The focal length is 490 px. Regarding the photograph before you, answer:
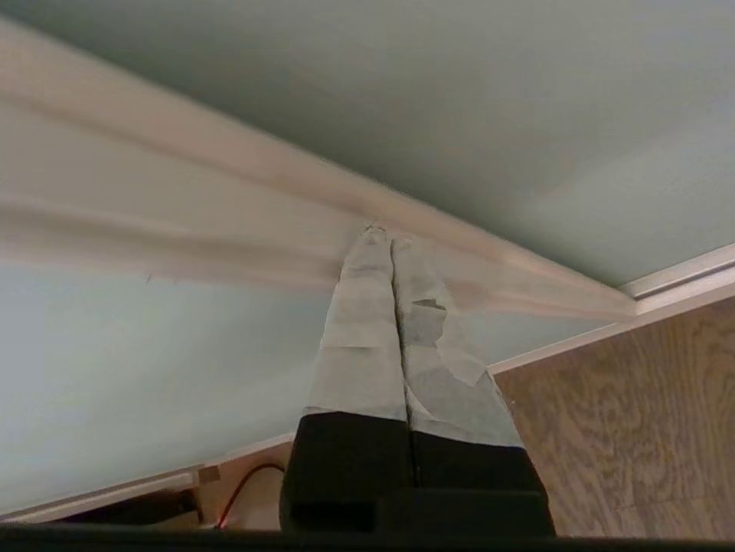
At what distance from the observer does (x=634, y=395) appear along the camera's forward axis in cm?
73.9

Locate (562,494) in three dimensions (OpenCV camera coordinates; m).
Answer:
(0.300, 0.337, 0.769)

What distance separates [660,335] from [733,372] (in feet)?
0.314

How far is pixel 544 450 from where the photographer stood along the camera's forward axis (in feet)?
2.593

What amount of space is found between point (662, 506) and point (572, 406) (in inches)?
6.73

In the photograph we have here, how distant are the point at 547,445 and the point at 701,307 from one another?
301 mm

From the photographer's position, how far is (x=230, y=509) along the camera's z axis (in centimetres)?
109.7

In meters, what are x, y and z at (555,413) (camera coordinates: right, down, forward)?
(0.296, 0.217, 0.789)

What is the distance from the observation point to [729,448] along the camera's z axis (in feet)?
2.221

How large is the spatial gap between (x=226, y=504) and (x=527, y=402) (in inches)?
28.73

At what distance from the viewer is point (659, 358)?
2.396 ft

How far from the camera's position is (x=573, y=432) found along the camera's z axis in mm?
774

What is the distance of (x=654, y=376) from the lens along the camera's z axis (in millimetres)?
731

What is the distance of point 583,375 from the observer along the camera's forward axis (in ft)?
2.550

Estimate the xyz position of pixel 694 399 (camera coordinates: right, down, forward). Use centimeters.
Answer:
(45.6, 17.2, 70.3)

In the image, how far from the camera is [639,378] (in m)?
0.739

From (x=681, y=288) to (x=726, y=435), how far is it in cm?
21.2

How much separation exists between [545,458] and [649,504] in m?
0.146
